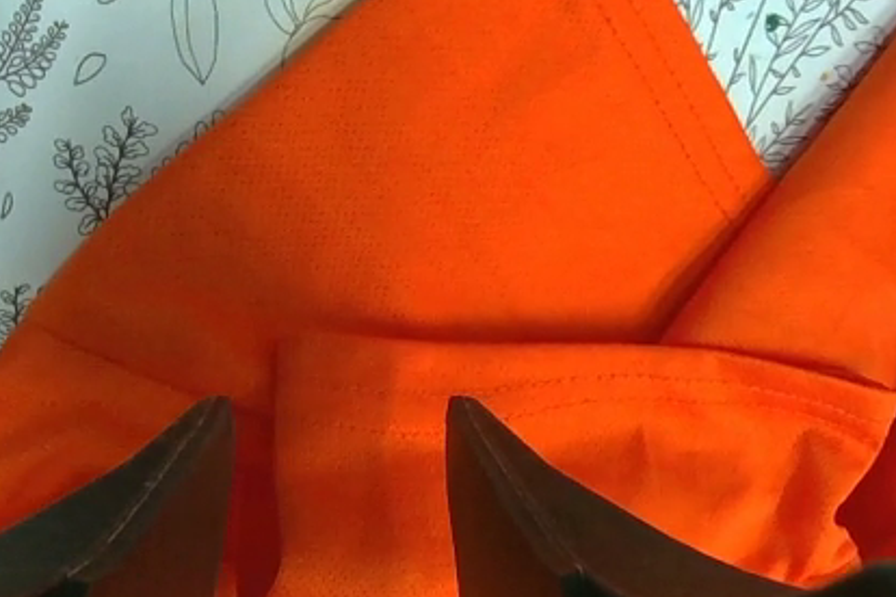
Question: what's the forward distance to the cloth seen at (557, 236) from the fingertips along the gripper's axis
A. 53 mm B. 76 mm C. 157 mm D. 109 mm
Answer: A. 53 mm

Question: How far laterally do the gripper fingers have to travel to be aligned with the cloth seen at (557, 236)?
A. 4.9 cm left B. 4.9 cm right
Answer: B. 4.9 cm right

